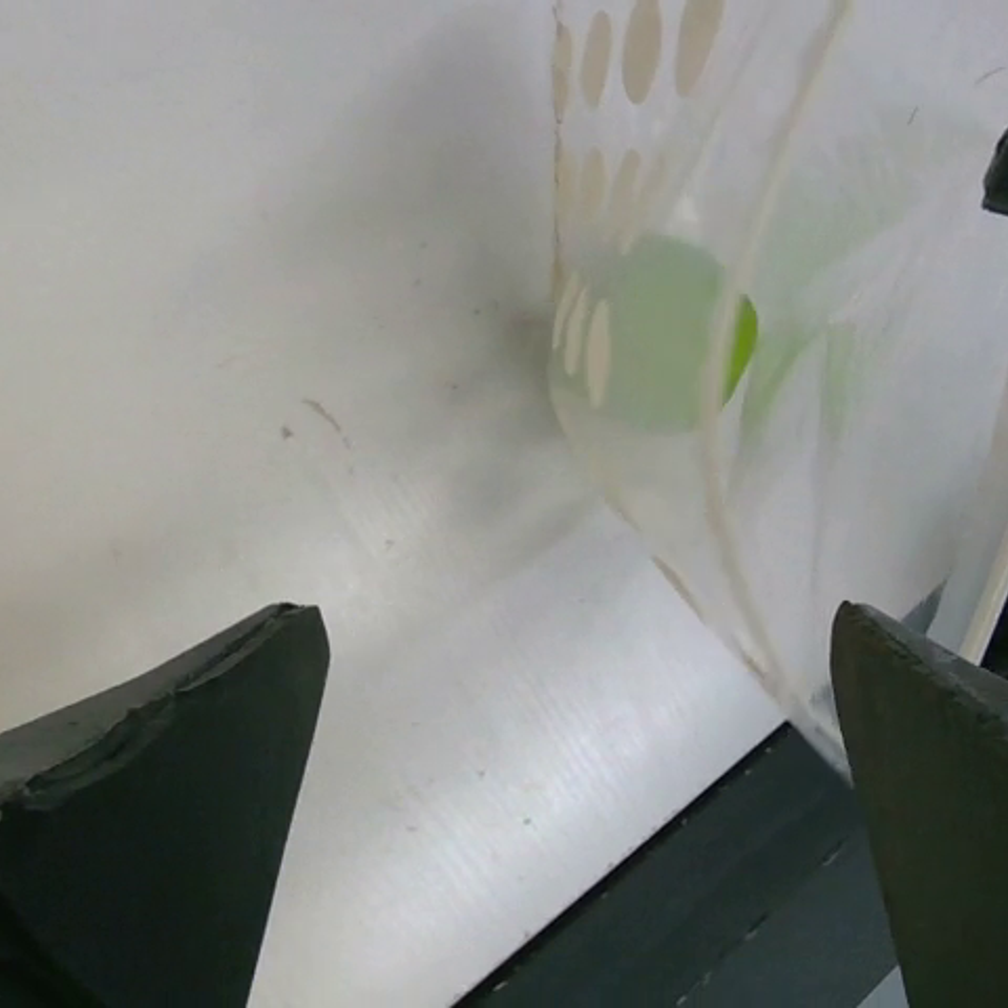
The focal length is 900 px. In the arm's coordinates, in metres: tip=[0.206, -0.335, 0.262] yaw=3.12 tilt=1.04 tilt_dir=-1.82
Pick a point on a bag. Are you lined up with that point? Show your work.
Bag: at (815, 274)
Spot straight below the gripper: (366, 636)
Offset right in the picture ≈ 0.211 m
Offset up in the picture ≈ 0.178 m
Picture right, in the arm's axes = (cos(yaw), sin(yaw)) = (cos(3.12), sin(3.12)) = (-1.000, 0.022)
Picture up, in the arm's axes = (-sin(yaw), cos(yaw)) = (-0.022, -1.000)
Move = offset right × picture right + offset up × picture up = 0.211 × (-1.000, 0.022) + 0.178 × (-0.022, -1.000) = (-0.215, -0.173) m
Goal = tip + move = (0.206, -0.335) + (-0.215, -0.173) = (-0.009, -0.508) m
Distance to move = √((-0.215)² + (-0.173)²) = 0.276 m
Lined up (within 0.02 m)? 0.276 ≥ 0.02, so no
